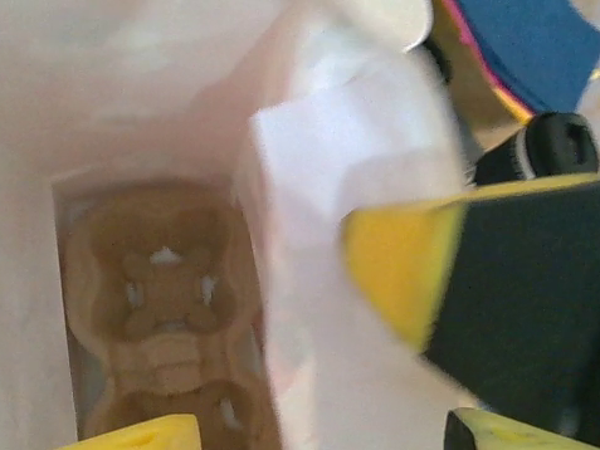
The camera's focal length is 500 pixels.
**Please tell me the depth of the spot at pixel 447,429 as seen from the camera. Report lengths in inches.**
About 3.5 in.

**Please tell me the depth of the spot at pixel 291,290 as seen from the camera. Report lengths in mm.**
Roughly 137 mm from the viewpoint.

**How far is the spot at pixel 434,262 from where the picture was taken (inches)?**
The spot at pixel 434,262 sits about 4.0 in away.

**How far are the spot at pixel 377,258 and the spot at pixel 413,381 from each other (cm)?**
Looks like 3.7 cm.

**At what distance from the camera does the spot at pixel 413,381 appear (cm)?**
It's roughly 12.9 cm from the lens.

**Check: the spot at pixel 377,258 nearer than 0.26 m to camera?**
yes

